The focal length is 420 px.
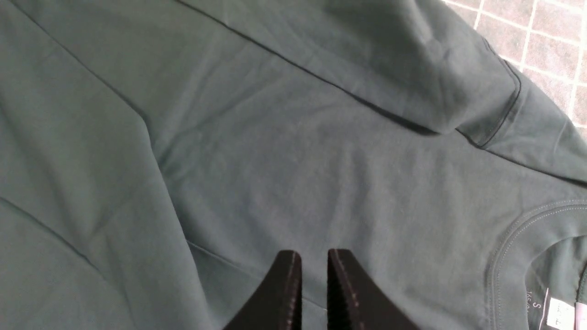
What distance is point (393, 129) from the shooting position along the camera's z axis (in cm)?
34.5

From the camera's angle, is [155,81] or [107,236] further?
[155,81]

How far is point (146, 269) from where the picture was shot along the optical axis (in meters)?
0.284

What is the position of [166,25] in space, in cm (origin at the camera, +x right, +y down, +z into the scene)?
(-11.6, -12.6, 35.7)

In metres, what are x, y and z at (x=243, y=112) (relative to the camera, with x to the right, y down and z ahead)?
(-0.048, -0.049, 0.340)

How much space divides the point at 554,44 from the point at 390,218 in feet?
0.783

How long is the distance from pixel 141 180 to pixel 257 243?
9.8cm

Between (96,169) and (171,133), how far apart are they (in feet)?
0.195

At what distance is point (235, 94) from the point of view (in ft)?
1.129

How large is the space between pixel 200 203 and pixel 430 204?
17.8 centimetres

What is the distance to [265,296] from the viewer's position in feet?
0.290

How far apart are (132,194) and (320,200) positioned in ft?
0.455

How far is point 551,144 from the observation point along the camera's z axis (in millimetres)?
347

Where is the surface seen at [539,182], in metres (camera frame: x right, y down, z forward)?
(0.193, 0.008, 0.340)

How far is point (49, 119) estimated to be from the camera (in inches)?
12.44

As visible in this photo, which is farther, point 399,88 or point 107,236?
point 399,88

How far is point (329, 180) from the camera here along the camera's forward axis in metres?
0.327

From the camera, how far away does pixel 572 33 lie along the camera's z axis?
396 millimetres

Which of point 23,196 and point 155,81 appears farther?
point 155,81

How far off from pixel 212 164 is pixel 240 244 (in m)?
0.066

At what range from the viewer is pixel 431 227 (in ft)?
1.050
